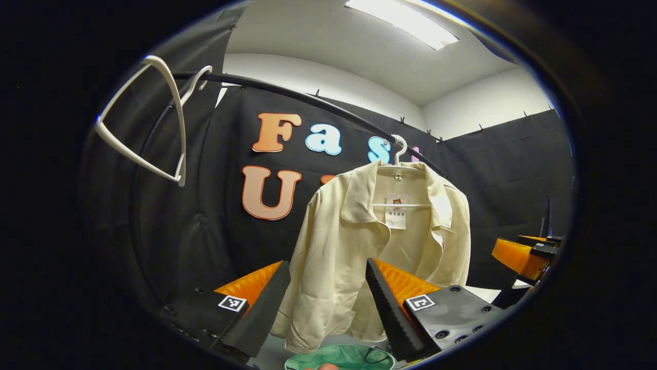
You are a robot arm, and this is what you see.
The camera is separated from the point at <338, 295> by 30.8 cm.
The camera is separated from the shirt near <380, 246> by 33.0 cm.
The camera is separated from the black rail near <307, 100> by 25.5 cm.
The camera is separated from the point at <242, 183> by 79.5 cm.
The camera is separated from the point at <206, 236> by 67.7 cm.
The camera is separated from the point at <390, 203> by 35.0 cm.
